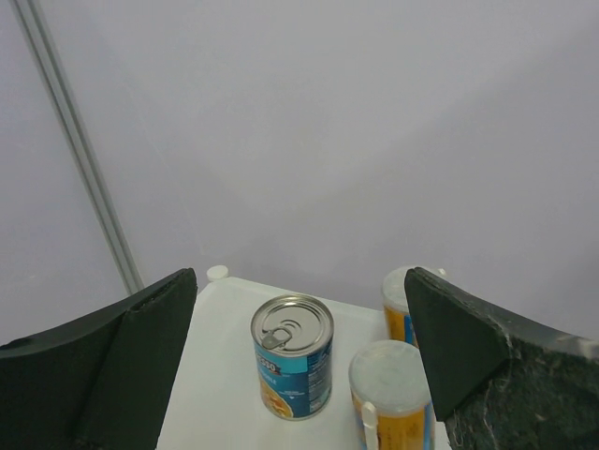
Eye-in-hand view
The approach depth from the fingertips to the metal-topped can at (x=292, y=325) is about 8.7cm.
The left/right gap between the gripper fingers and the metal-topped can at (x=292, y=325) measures 1.0cm to the left.
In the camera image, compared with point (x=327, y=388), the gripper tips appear higher.
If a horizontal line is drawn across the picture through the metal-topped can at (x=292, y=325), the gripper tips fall above it.
